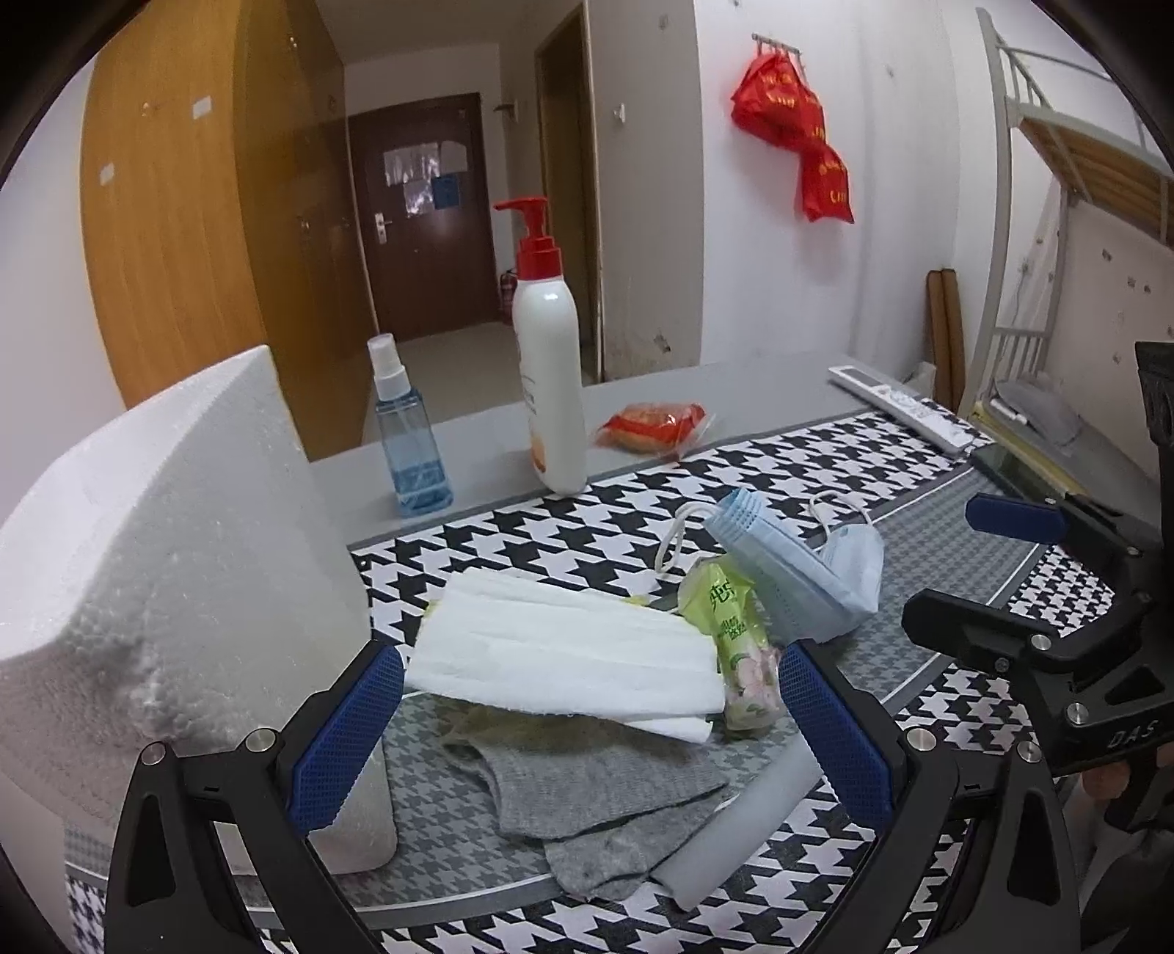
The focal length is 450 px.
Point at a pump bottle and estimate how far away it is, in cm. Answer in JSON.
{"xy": [551, 368], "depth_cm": 26.0}
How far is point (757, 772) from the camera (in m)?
0.160
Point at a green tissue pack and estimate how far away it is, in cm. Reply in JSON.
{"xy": [734, 646], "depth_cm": 17.5}
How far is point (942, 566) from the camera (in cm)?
23.7
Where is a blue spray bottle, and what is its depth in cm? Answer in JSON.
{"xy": [408, 441], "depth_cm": 28.2}
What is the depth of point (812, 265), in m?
1.276
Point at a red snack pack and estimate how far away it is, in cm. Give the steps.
Position in the image: (654, 426)
Endpoints: (599, 429), (704, 429)
Size in the image = 704 − 599 = 105 px
Actual size ≈ 8.6 cm
Depth = focal length × actual size ÷ size in the image = 450 × 8.6 ÷ 105 = 36.9 cm
